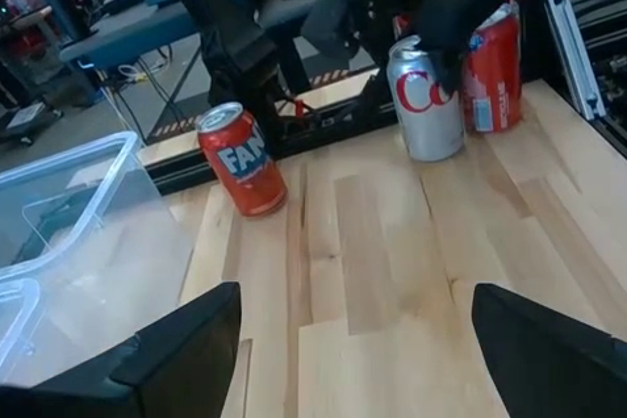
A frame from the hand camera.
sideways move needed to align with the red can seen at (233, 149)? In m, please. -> Roughly 0.101 metres to the left for the red can seen at (233, 149).
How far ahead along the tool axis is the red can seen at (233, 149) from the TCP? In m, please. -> Around 0.342 metres forward.
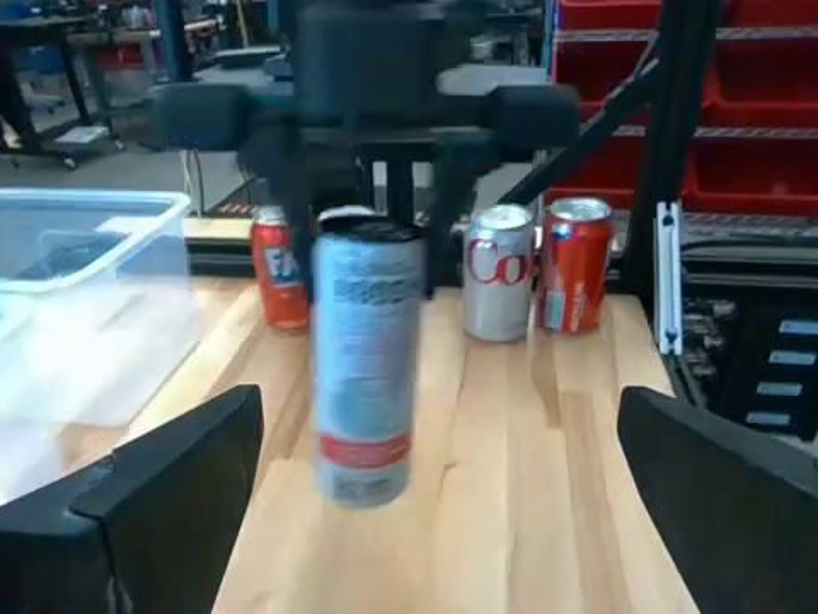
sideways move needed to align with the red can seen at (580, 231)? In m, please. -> Roughly 0.155 metres to the right for the red can seen at (580, 231).
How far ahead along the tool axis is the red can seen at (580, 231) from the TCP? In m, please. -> Around 0.390 metres forward.
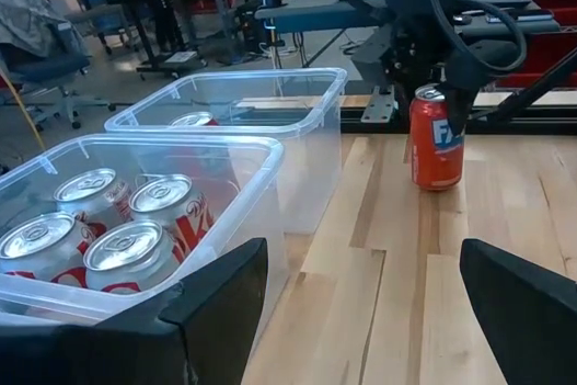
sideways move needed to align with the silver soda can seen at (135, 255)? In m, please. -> Roughly 0.150 metres to the left for the silver soda can seen at (135, 255).
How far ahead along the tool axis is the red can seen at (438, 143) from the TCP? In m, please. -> Around 0.311 metres forward.
